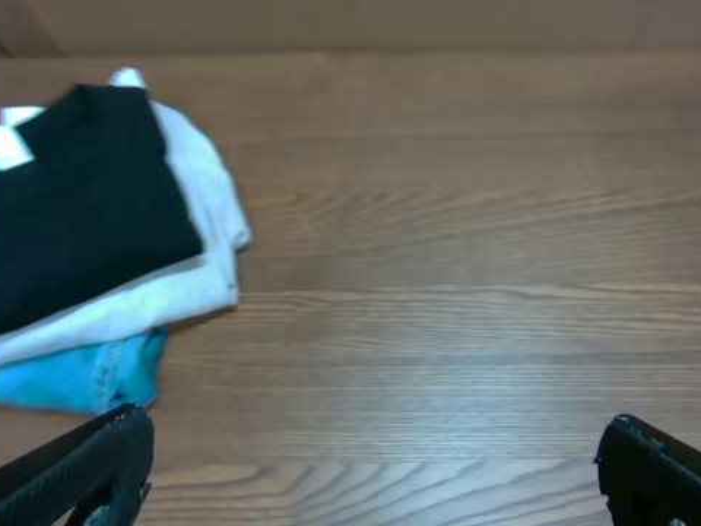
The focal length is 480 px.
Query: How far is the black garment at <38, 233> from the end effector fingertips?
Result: The fingertips are 39.5 centimeters from the black garment at <38, 233>.
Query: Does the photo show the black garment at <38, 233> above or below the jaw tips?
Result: In the photo, the black garment at <38, 233> is above the jaw tips.
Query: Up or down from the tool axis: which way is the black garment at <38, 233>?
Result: In the gripper's frame, pointing straight at the black garment at <38, 233> requires the gripper to move down.
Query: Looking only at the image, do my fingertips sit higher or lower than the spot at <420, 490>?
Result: In the image, the fingertips appear higher than the spot at <420, 490>.
